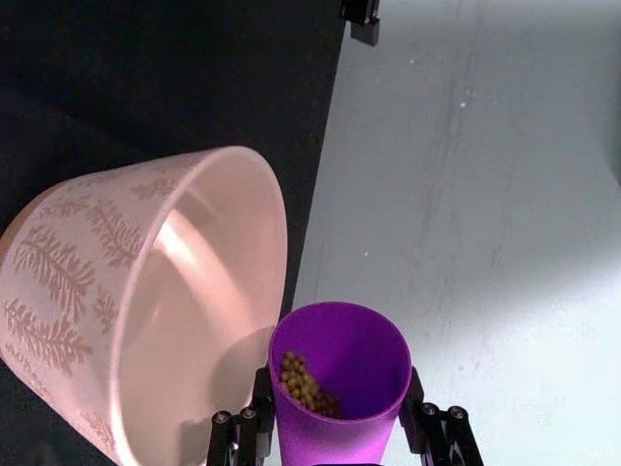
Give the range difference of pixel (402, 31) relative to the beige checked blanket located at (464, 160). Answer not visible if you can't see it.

not visible

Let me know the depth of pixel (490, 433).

69.2 centimeters

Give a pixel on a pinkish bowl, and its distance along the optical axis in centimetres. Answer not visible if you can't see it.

(107, 327), 10.5 centimeters

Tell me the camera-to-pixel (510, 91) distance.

76.0 centimeters

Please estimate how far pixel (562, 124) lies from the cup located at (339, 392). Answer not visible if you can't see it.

76.4 centimeters

